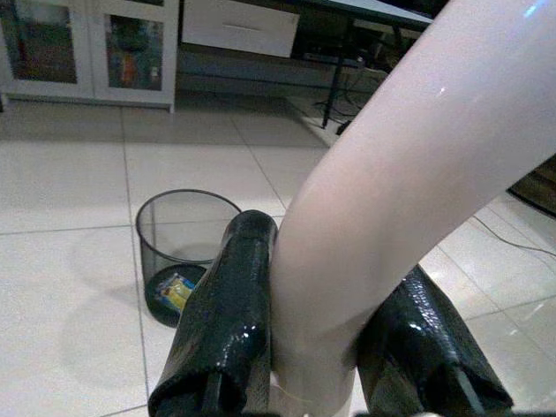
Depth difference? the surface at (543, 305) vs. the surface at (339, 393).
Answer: 102.2 cm
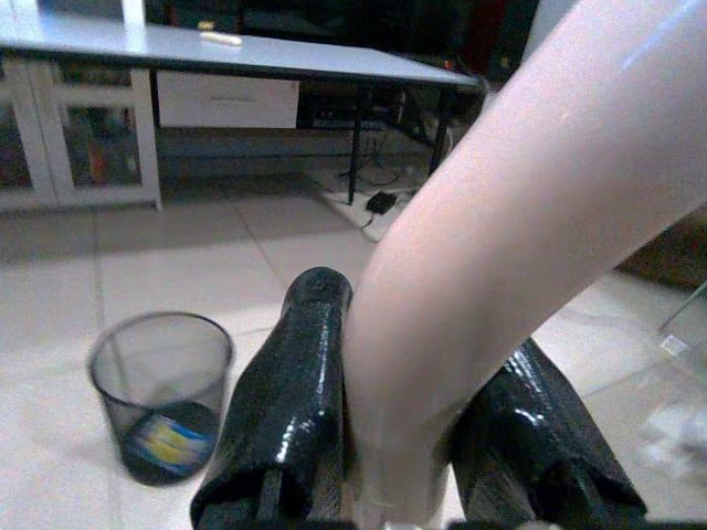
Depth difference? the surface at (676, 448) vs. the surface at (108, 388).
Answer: 23.5 cm
